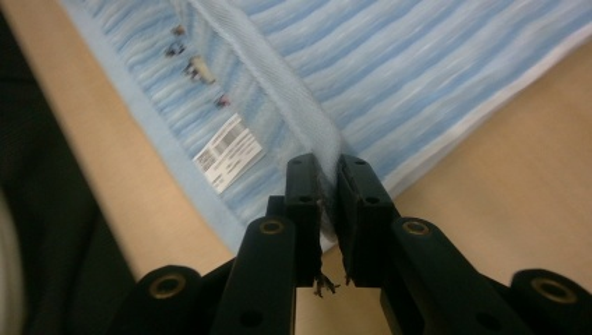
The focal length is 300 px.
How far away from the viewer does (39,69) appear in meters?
0.200

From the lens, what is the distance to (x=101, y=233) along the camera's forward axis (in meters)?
0.177

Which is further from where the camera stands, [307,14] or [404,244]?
[307,14]

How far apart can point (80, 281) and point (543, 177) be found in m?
0.263

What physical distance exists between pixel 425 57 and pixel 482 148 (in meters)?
0.063

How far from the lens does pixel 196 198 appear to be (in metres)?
0.167

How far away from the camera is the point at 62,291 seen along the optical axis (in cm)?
17.7

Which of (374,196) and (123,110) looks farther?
(123,110)

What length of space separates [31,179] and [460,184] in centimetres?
25.7

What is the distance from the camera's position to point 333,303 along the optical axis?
148 millimetres

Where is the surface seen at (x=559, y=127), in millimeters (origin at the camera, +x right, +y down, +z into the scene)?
(147, -22, 167)

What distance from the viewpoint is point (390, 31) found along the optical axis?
0.613 feet

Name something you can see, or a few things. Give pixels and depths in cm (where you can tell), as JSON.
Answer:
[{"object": "towel", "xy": [419, 63], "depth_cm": 18.0}, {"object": "white label", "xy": [228, 152]}]

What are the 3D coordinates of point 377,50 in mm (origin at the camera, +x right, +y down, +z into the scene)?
(50, -71, 184)

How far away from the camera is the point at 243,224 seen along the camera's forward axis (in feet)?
0.528

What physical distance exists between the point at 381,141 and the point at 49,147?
20.7cm

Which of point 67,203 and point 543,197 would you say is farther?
point 67,203

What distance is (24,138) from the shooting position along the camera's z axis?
7.78 inches
